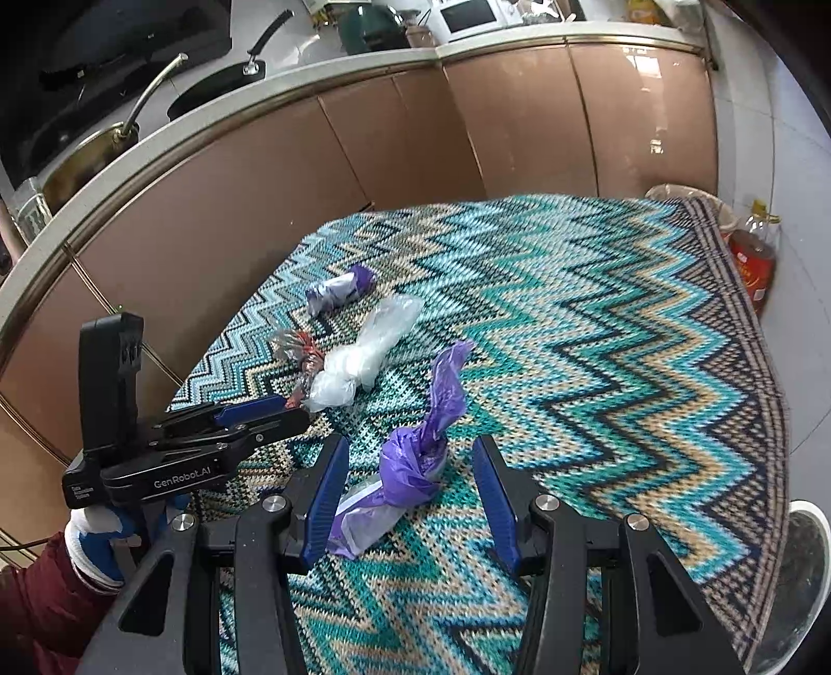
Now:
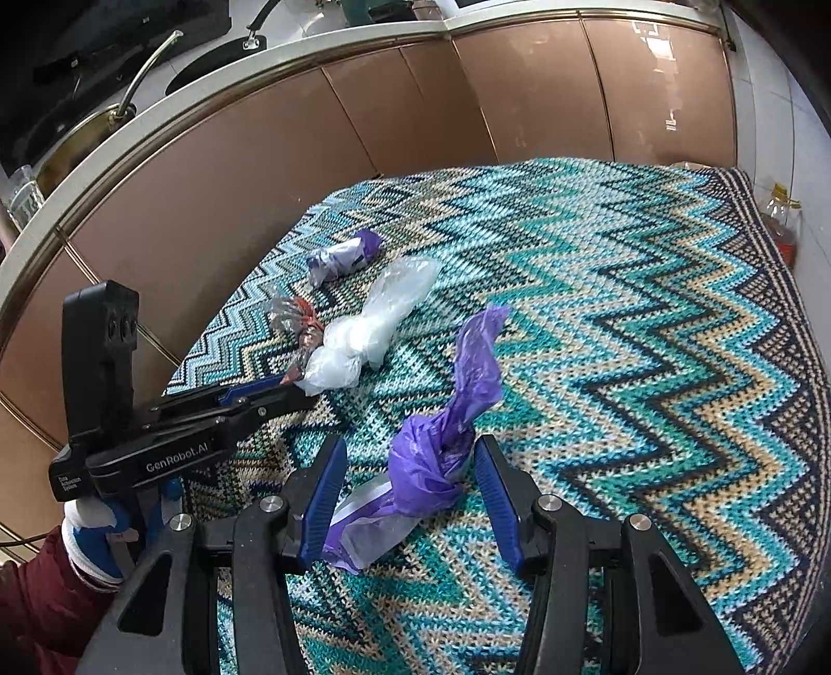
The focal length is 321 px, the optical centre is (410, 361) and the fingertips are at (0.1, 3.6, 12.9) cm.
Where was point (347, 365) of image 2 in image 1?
[344, 387]
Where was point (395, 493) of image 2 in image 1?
[385, 488]
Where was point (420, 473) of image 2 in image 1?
[404, 471]
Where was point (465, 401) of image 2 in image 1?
[438, 415]
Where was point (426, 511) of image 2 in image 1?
[409, 504]
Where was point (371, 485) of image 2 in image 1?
[364, 484]
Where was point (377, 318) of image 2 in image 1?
[369, 348]
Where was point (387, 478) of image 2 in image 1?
[378, 477]
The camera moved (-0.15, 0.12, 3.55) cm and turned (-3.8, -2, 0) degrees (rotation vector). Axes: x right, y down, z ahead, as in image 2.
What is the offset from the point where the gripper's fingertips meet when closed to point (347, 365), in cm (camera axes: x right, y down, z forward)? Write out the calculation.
In image 1: (344, 387)
Lens distortion: too large to triangulate
Depth ≈ 16.6 cm
Right of the camera = (x - centre x) · depth / focal length = (347 - 410) · 16.6 / 321 = -3.3 cm
Down from the camera = (y - centre y) · depth / focal length = (365 - 361) · 16.6 / 321 = 0.2 cm
From the fingertips = (right, down, depth) - fingertips = (-3.3, 0.2, 16.6) - (0.1, 3.6, 12.9) = (-3.4, -3.4, 3.7) cm
Is that point where the fingertips would close? no
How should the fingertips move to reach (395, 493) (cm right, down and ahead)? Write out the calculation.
In image 1: (385, 488)
Lens distortion: small
Without the rotation = (385, 488) rotated by (3.8, 2, 0) degrees = (397, 464)
Parallax in y = 464 - 493 = -29 px
Pixels from centre = 464 - 361 = 103 px
Depth = (focal length · move down - pixels from centre · move ahead) / parallax = (321 · 0.12 - 103 · 3.55) / (-29) = (38.52 - 365.65) / (-29) = -327.13 / (-29) = 11.3 cm
Right of the camera ≈ -0.6 cm
Down from the camera ≈ 4.9 cm
From the fingertips = (right, down, depth) - fingertips = (-0.6, 4.9, 11.3) - (0.1, 3.6, 12.9) = (-0.7, 1.3, -1.6) cm
Is that point where the fingertips would close? yes
